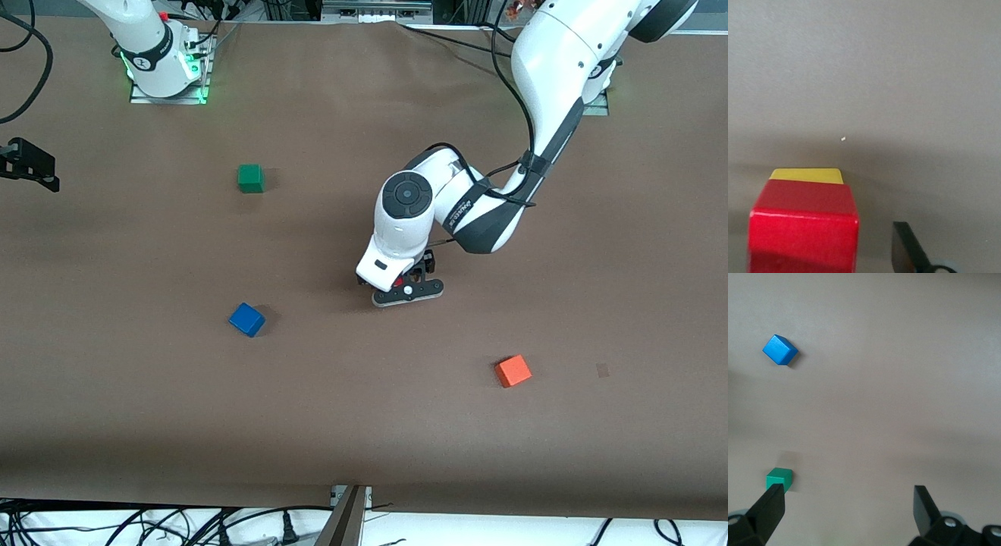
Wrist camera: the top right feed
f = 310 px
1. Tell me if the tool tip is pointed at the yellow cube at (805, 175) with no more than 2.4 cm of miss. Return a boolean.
true
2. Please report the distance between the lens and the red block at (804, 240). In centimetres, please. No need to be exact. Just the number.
14
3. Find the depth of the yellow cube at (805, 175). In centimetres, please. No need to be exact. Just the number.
21
